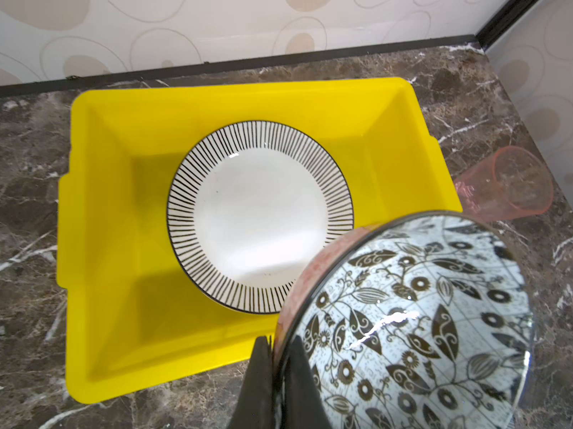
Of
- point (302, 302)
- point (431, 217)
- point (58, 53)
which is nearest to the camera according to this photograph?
point (302, 302)

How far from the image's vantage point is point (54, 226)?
271 millimetres

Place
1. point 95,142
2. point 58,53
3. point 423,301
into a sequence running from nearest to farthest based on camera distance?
point 423,301, point 95,142, point 58,53

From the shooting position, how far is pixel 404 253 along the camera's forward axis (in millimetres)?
127

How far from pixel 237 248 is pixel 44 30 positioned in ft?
1.140

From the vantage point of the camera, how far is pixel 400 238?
11.9 centimetres

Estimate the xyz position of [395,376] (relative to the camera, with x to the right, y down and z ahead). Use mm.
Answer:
(59, 82, 133)

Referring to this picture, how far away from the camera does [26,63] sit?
12.08 inches

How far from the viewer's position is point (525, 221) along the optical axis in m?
0.405

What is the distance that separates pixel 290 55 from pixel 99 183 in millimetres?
357

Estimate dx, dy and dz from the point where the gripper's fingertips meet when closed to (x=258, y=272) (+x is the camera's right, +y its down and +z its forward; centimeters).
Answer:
(-2.7, 1.0, 17.4)

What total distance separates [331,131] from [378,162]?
3.16 inches

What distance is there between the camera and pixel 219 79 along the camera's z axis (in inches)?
14.34

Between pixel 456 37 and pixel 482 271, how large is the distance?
1.978ft

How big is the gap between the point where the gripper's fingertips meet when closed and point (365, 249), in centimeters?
6.6

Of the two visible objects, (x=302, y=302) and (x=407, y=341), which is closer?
(x=302, y=302)

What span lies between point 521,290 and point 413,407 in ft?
0.243

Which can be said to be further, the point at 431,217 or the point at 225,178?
the point at 225,178

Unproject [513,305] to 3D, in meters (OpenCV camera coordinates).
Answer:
(0.098, 0.037, 0.109)

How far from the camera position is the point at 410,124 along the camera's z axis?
0.957ft

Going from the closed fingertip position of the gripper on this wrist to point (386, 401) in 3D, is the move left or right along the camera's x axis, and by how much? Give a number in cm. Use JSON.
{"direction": "right", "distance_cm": 5.7}

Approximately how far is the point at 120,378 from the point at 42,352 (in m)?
0.151

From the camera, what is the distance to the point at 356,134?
0.371 metres

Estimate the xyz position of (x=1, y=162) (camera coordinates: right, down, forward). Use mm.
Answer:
(-343, -59, 276)

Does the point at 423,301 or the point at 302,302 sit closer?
the point at 302,302

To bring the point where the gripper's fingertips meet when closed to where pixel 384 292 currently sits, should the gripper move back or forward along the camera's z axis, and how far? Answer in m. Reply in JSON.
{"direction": "forward", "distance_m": 0.044}

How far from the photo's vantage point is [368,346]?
0.139m
